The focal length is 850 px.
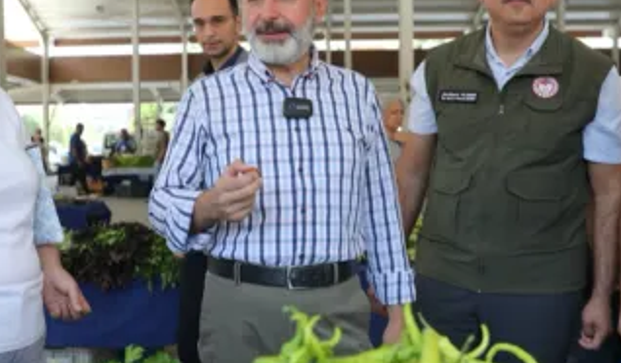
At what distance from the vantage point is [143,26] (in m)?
23.8

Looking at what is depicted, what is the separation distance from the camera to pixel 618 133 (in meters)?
2.82

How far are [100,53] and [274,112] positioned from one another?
2500 cm

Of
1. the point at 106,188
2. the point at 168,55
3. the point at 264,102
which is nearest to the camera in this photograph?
the point at 264,102

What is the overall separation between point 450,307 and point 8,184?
4.88ft

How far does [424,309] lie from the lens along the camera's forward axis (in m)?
2.90

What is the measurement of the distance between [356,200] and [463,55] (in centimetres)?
72

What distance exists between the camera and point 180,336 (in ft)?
12.0

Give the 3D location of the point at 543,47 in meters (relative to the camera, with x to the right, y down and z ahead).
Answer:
(0.75, -0.43, 2.82)

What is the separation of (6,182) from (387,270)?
1.18 metres

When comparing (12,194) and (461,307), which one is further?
(461,307)

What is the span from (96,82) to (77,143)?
331 inches

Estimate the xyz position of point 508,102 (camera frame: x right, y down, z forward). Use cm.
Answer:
(64, -25, 279)

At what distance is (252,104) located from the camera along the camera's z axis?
2.46 metres

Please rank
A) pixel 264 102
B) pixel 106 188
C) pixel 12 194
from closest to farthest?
pixel 12 194 → pixel 264 102 → pixel 106 188

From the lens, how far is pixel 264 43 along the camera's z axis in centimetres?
244

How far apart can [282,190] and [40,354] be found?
0.79m

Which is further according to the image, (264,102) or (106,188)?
(106,188)

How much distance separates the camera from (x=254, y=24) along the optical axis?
2435 mm

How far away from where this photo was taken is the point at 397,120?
6.94 m

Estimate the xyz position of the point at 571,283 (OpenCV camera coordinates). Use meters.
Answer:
(0.84, 0.33, 2.79)

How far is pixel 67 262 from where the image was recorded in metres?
4.69

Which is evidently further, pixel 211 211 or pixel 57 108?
pixel 57 108
